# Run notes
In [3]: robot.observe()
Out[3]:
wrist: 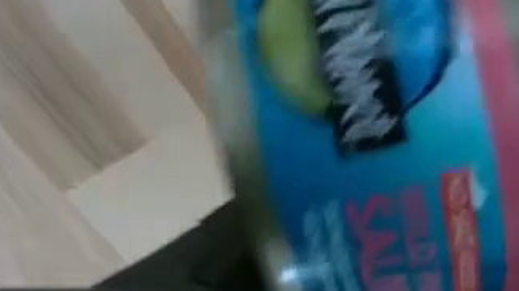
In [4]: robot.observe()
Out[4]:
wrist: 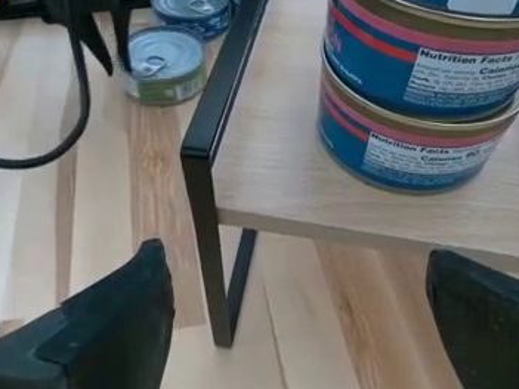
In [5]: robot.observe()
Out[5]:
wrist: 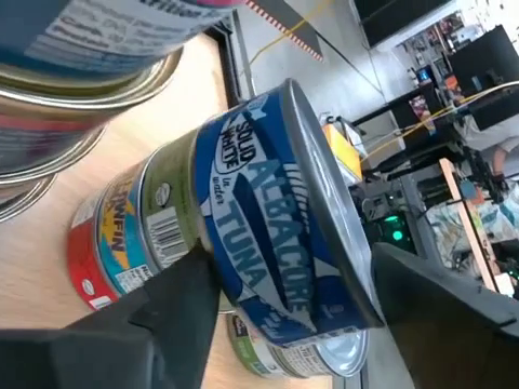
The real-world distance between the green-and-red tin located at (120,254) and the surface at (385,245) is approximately 10cm.
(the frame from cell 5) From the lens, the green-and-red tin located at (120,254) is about 14cm away.
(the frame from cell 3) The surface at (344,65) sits 6cm from the camera.
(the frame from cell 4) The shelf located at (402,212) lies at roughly 20cm from the camera.
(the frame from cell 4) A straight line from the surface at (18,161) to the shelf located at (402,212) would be 33cm long.
